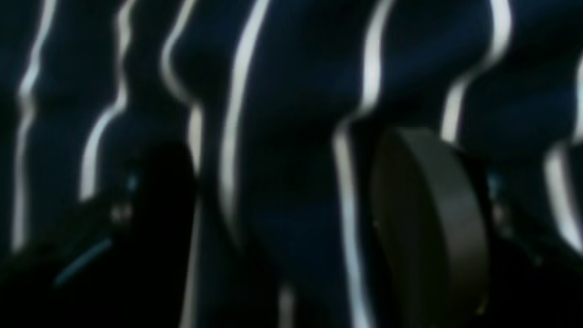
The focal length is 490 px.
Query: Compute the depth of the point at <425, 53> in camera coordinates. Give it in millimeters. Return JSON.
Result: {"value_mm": 126}
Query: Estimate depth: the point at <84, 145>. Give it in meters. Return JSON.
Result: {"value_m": 0.138}
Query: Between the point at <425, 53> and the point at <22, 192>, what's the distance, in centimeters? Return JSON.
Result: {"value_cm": 11.6}
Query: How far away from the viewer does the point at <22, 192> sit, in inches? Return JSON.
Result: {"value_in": 5.5}
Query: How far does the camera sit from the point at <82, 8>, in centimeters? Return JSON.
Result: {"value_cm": 14.1}
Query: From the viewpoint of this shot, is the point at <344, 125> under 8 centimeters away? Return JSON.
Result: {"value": false}
